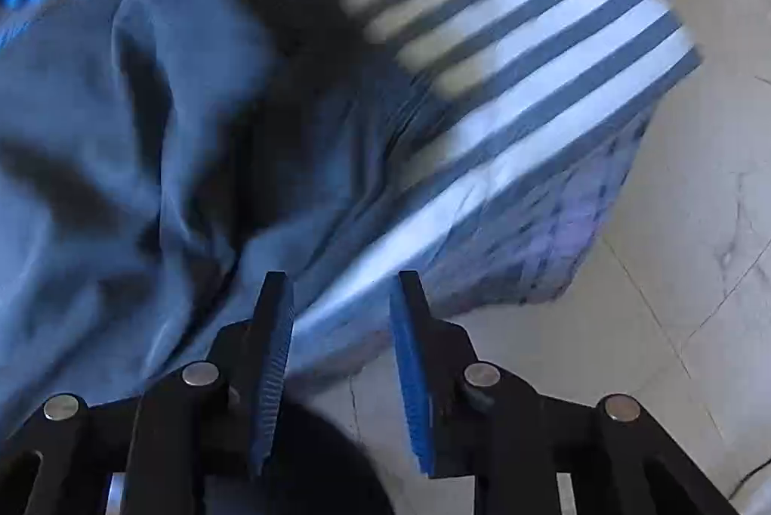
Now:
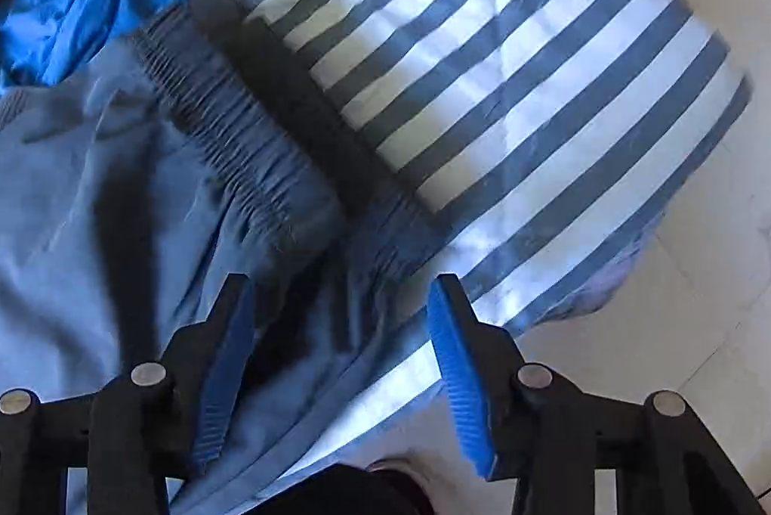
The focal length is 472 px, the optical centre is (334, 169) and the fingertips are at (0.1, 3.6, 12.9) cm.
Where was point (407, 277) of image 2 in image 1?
[411, 153]
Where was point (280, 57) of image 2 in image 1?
out of view
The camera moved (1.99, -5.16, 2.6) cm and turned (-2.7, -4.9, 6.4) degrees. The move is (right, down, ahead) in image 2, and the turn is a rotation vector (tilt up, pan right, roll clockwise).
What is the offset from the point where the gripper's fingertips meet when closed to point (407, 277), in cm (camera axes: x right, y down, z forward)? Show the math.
In image 1: (411, 153)
Lens distortion: small
Without the rotation = (411, 153) rotated by (2.7, 4.9, -6.4) degrees = (450, 119)
Disparity in y = 119 − 277 = -158 px
Pixels from centre = 119 − 169 = -50 px
Depth = (focal length × move down − pixels from centre × move ahead) / disparity = (472 × (-5.16) − (-50) × 2.6) / (-158) = (-2435.52 − (-130)) / (-158) = -2305.52 / (-158) = 14.6 cm
Right of the camera = (x − centre x) × depth / focal length = (407 − 334) × 14.6 / 472 = 2.3 cm
Down from the camera = (y − centre y) × depth / focal length = (277 − 169) × 14.6 / 472 = 3.3 cm
From the fingertips = (right, down, depth) − fingertips = (2.3, 3.3, 14.6) − (0.1, 3.6, 12.9) = (2.2, -0.3, 1.7) cm
Would closing now pinch that exact spot? no
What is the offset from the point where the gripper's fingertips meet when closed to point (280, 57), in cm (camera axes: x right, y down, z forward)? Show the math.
In image 1: out of view, so can't triangulate
Depth ≈ 17.6 cm
Right of the camera ≈ -2.1 cm
Down from the camera ≈ -4.3 cm
From the fingertips = (right, down, depth) − fingertips = (-2.1, -4.3, 17.6) − (0.1, 3.6, 12.9) = (-2.2, -7.9, 4.7) cm
Would closing now pinch that exact spot? no
